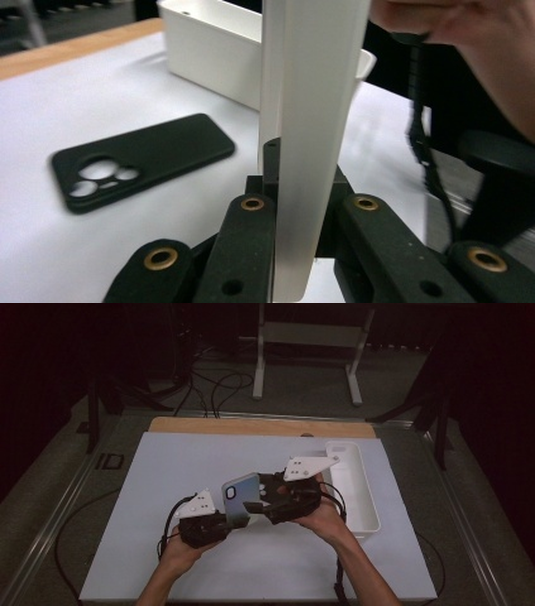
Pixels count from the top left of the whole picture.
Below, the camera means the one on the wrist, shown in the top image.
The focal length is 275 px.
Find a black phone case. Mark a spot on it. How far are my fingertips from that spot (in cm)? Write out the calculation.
Where the fingertips would meet: at (290, 170), depth ~ 11.4 cm
Black phone case: at (138, 162), depth ~ 26.0 cm
Ahead = object depth - fingertip depth = 26.0 - 11.4 = 14.6 cm
Right of the fingertips ~ -13.3 cm
Down from the fingertips ~ 0.2 cm
Total distance = sqrt(ahead**2 + right**2 + down**2) = sqrt(14.6**2 + (-13.3)**2 + 0.2**2) = 19.8 cm
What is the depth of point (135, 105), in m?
0.34
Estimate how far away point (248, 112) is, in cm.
37.2
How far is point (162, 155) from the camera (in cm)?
27.2
